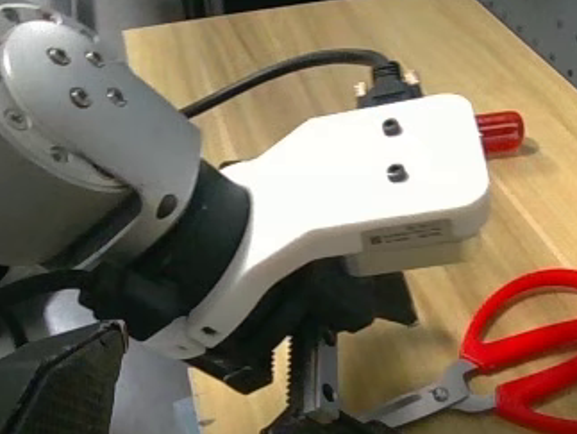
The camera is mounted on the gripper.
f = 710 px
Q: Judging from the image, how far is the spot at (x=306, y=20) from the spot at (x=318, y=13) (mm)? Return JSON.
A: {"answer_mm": 17}
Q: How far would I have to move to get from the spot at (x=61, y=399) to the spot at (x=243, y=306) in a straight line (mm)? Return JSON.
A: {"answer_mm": 119}
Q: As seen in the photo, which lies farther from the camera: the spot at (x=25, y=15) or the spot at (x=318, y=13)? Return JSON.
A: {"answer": "spot at (x=318, y=13)"}
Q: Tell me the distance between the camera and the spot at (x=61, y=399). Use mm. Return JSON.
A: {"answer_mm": 80}
